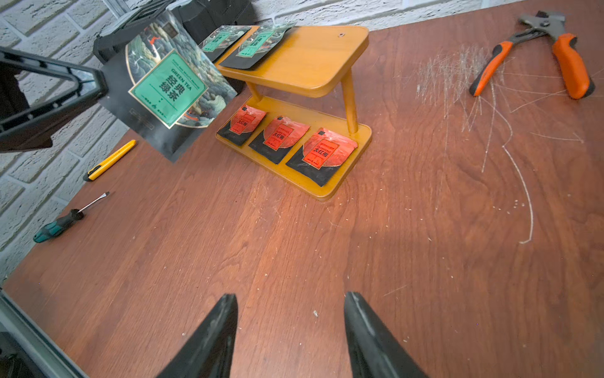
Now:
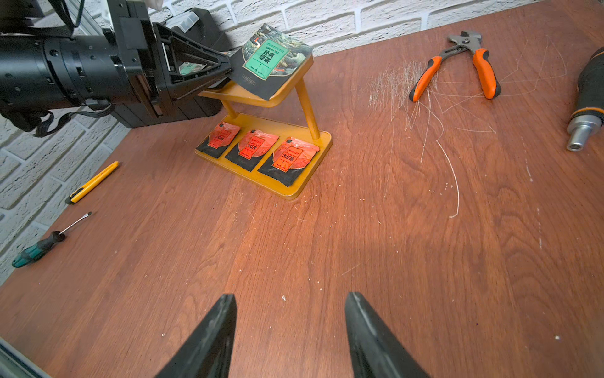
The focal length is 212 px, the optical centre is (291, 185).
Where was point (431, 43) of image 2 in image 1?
[496, 24]
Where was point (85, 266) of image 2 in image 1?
[103, 249]
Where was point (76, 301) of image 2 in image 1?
[95, 285]
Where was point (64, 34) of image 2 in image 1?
moved
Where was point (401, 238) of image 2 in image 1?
[457, 261]
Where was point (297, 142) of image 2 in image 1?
[331, 134]
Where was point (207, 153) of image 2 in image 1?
[228, 139]
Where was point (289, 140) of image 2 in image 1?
[321, 131]
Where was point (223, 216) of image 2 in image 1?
[247, 211]
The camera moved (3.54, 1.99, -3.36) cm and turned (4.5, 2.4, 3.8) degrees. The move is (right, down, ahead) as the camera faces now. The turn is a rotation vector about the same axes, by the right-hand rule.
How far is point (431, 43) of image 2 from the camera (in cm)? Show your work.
Match in image 1: (496, 24)
Lens distortion: small, but non-square pixels can throw off triangulation
Depth by eye ~ 44.3 cm
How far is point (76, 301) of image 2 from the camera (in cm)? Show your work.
Match in image 1: (95, 285)
Lens distortion: small, but non-square pixels can throw off triangulation
Depth by eye ~ 35.8 cm
